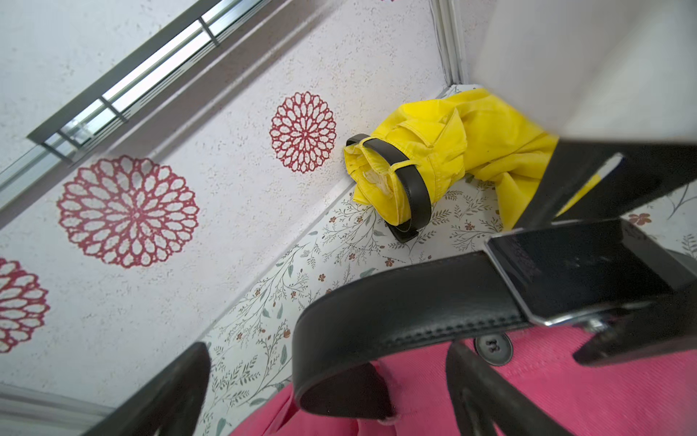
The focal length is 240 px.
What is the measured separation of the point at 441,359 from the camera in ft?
0.53

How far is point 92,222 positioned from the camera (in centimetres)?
42.9

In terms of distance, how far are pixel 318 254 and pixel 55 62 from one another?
499mm

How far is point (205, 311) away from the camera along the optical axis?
1.937 feet

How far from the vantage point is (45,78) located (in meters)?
0.34

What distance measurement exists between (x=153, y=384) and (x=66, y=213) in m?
0.52

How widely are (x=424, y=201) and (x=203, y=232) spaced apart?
44.7cm

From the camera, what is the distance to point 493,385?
6.9 centimetres

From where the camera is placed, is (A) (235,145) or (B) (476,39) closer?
(A) (235,145)

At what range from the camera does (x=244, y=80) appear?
0.47 m

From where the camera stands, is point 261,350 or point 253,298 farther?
point 253,298

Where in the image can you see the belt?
(396, 302)

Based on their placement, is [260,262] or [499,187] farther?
[260,262]

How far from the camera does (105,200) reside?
1.400 ft

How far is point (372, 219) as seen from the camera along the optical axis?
0.52 m

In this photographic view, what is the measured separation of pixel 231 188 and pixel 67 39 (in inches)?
11.72

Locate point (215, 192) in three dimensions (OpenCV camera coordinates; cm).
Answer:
(-24.3, -4.6, 50.9)

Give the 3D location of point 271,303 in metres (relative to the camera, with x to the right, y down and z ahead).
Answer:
(-0.130, 0.177, 0.524)
